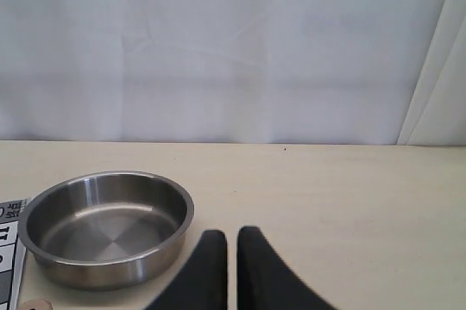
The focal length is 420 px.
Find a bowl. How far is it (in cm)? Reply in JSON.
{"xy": [105, 231], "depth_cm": 49.7}
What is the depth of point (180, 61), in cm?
66.6
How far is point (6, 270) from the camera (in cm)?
43.4
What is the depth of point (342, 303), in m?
0.405
